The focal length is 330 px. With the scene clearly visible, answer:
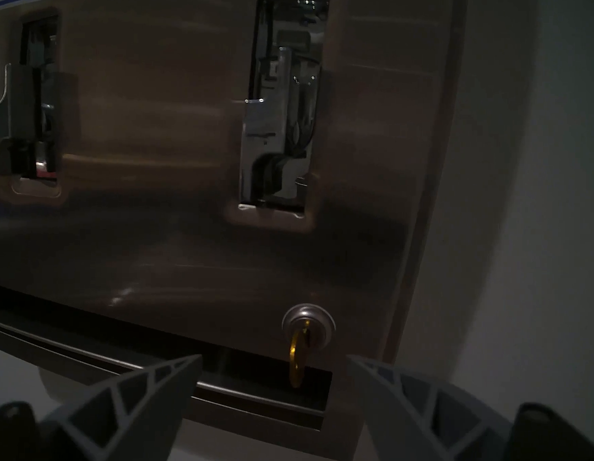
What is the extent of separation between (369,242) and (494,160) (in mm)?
91

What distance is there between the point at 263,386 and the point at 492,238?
0.15 meters

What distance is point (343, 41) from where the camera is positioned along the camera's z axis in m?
0.12

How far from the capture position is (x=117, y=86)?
0.13 meters

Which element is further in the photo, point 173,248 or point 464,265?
point 464,265

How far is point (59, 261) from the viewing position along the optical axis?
151 millimetres

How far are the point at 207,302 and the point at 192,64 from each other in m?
0.10

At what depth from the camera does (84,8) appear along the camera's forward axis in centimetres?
12.2

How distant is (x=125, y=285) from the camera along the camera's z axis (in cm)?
14.7

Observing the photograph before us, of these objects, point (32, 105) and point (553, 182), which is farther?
point (553, 182)

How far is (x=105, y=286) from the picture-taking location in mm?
149

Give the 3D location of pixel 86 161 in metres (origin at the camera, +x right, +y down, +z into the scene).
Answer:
(-0.093, -0.032, 0.139)

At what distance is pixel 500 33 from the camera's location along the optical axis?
15.9cm

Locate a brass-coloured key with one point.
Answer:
(298, 359)

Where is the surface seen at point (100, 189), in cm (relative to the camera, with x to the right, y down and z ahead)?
(-8.6, -2.0, 13.9)

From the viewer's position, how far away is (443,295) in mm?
188

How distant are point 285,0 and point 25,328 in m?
0.23
